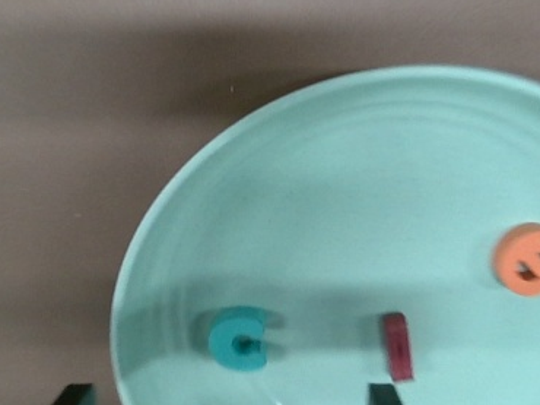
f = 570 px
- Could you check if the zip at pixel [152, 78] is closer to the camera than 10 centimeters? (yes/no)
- No zip in view, so I can't say.
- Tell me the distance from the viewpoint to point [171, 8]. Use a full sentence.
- From where the picture was taken, point [171, 8] is about 18 centimeters away.
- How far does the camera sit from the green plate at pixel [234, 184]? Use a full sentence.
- Judging by eye, the green plate at pixel [234, 184] is 19 centimeters from the camera.
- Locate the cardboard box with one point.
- This photo doesn't show any cardboard box.
